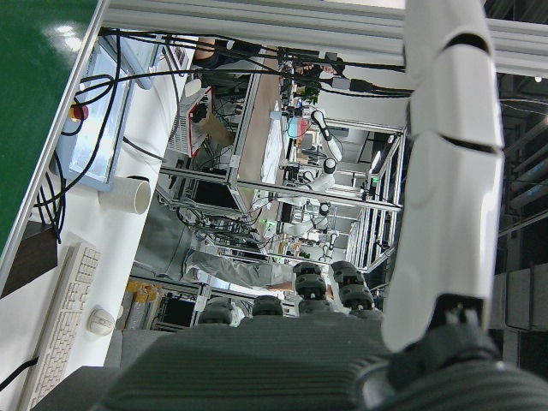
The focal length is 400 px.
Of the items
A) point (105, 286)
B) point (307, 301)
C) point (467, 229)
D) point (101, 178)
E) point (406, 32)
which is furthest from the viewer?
point (105, 286)

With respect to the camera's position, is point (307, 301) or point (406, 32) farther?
point (307, 301)

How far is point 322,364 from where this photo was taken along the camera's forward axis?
0.100 meters

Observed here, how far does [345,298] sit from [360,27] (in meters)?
0.435

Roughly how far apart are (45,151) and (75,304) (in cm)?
65.2

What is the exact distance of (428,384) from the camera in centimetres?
7.8

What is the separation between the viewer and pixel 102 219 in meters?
0.977

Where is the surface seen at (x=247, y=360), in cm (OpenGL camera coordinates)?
(-0.7, -3.9, -10.0)

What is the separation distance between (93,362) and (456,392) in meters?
1.159

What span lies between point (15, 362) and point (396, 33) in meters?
0.880

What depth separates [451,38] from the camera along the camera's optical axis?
92 millimetres

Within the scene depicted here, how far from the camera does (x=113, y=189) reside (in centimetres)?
94.6

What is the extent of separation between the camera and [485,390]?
7.5 centimetres

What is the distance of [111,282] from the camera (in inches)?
42.47

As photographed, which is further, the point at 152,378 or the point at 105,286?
the point at 105,286

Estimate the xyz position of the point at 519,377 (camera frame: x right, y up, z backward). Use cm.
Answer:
(4.6, -3.2, -7.5)

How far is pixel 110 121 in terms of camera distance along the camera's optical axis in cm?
89.3

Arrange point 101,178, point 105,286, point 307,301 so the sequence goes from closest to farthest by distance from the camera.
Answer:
point 307,301 → point 101,178 → point 105,286

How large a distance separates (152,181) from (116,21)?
697 millimetres

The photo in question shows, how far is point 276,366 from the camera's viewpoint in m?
0.099

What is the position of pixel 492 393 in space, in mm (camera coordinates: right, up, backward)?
(41, -35, -75)

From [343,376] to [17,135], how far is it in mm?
323

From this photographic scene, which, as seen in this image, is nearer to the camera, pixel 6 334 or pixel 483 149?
pixel 483 149
